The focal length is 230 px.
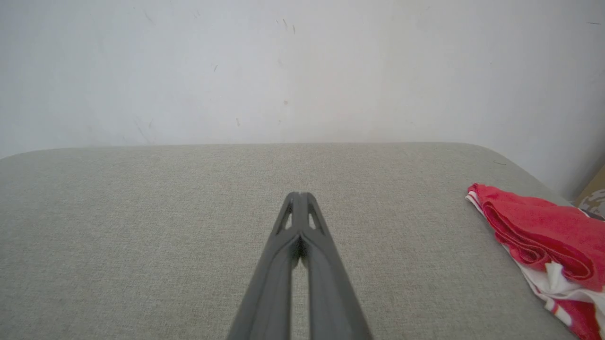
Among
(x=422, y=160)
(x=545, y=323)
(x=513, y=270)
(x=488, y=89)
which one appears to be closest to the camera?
(x=545, y=323)

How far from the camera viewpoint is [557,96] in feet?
1.759

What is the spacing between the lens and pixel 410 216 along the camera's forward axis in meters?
0.272

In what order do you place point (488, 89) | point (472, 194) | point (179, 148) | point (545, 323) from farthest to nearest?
1. point (488, 89)
2. point (179, 148)
3. point (472, 194)
4. point (545, 323)

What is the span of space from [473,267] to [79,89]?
0.839m

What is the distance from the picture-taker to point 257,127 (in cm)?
59.7

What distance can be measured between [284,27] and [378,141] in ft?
1.157

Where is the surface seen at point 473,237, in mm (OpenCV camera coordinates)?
(188, 74, 247)

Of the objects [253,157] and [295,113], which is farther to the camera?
[295,113]

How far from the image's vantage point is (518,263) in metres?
0.217

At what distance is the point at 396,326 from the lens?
180mm

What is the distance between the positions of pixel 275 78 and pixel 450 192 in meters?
0.418

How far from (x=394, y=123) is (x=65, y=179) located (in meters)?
0.676

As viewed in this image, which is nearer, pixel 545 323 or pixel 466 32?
pixel 545 323

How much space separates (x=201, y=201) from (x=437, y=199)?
306 millimetres

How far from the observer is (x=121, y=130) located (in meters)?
0.607

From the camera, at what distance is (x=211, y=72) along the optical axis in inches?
20.71

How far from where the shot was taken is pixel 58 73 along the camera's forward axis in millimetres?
529

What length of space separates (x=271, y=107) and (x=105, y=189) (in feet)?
1.201

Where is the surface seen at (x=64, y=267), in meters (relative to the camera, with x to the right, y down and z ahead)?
(-0.236, 0.098, 0.219)

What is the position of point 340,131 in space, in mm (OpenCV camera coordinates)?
(101, -96, 600)

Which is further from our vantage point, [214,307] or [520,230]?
[520,230]

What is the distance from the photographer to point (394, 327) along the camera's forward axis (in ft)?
0.588
